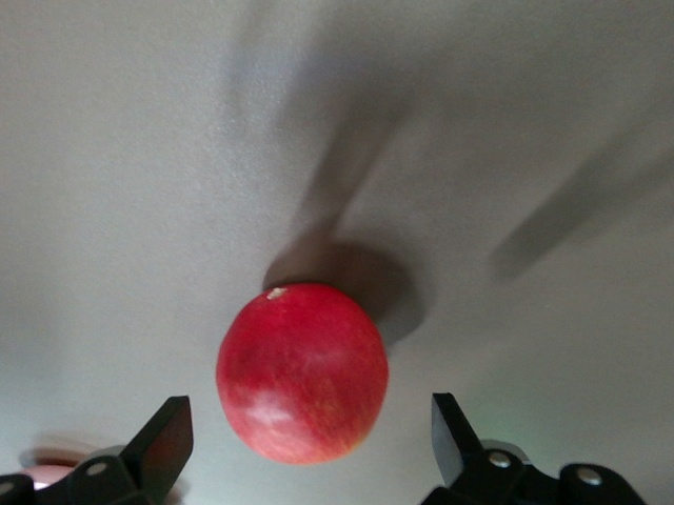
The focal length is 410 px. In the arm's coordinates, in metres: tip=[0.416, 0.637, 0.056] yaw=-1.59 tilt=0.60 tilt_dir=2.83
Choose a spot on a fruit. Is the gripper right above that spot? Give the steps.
Fruit: pixel (302, 374)
Going straight down, the gripper lands at: (312, 402)
Offset right in the picture ≈ -0.002 m
Offset up in the picture ≈ 0.023 m
Picture right, in the arm's axes = (cos(yaw), sin(yaw)) = (cos(-1.59), sin(-1.59)) = (-0.019, -1.000)
Picture up, in the arm's axes = (-sin(yaw), cos(yaw)) = (1.000, -0.019)
Move = offset right × picture right + offset up × picture up = -0.002 × (-0.019, -1.000) + 0.023 × (1.000, -0.019) = (0.023, 0.002) m
Target = tip + move = (0.416, 0.637) + (0.023, 0.002) = (0.439, 0.639) m
Distance to move = √(0.023² + 0.002²) = 0.023 m
Lined up (within 0.02 m)? 0.023 ≥ 0.02, so no
